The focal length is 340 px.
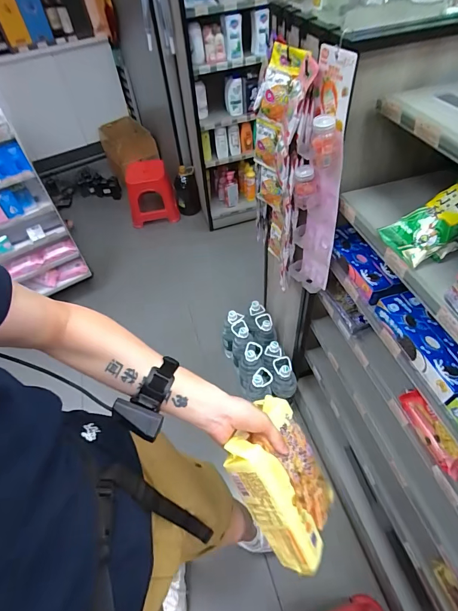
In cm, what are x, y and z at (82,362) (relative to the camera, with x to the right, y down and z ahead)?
(-20.1, 7.5, 47.5)

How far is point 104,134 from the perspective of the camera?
2.438m

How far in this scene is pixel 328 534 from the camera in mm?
1265

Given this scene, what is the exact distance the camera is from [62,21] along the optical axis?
2.042m

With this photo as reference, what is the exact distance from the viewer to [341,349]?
1.096 meters

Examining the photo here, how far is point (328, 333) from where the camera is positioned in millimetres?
1128

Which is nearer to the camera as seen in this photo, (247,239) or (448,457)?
(448,457)

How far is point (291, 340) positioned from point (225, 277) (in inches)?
38.23

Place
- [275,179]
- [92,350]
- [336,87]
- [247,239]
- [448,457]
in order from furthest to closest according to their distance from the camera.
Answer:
[247,239], [275,179], [448,457], [336,87], [92,350]

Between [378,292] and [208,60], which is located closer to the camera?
[378,292]

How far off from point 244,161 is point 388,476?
1.711 m

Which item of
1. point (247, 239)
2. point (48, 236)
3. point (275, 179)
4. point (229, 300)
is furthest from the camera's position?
point (229, 300)

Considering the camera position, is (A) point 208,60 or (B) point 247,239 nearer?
(A) point 208,60

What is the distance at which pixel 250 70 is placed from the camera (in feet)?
5.365

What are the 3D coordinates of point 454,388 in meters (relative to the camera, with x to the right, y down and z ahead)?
(0.381, 0.135, 0.598)

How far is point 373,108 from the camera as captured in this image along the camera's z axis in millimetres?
636

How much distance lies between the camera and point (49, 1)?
6.361 feet

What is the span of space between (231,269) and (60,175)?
1.484 meters

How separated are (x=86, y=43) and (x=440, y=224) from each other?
256.5 centimetres

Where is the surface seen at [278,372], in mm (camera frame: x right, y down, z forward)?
(185, 244, 1318)

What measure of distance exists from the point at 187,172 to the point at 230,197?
12.82 inches

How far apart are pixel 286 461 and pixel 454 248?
464mm

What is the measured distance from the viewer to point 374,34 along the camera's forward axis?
1.746 ft
